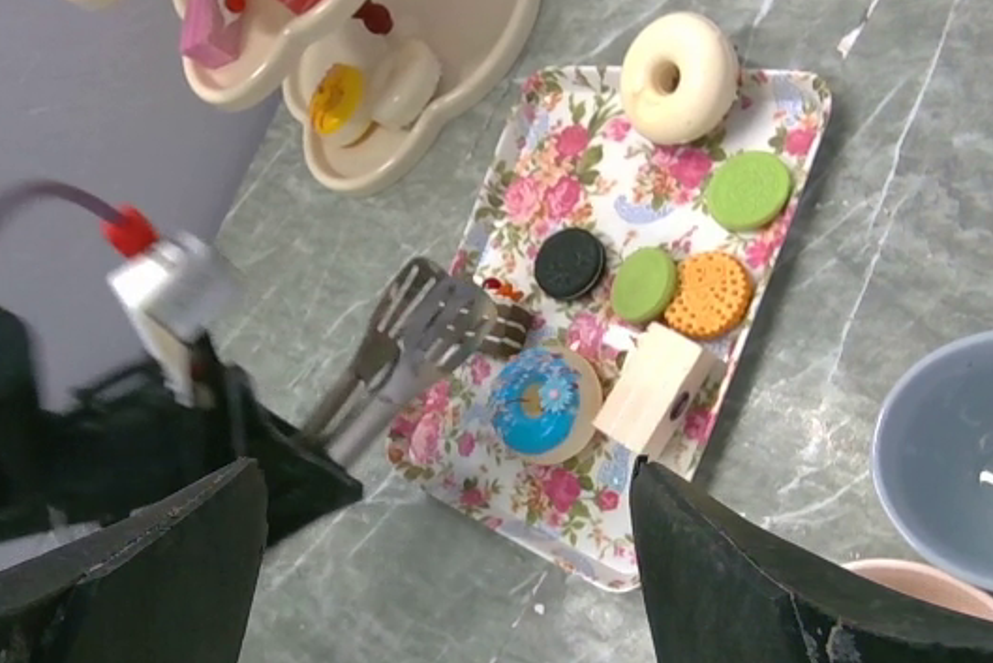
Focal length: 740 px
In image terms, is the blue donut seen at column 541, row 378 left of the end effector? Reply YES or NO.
NO
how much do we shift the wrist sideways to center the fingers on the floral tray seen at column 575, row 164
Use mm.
69 to the right
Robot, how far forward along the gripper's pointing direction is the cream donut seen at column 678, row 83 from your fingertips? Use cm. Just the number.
31.9
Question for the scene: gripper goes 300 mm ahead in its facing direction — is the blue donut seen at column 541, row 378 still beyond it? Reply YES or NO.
NO
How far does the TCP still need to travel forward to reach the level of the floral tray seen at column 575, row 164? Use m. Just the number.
0.341
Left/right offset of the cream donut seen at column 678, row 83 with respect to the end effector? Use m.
0.119 to the right
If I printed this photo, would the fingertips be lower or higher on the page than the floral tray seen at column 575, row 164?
lower
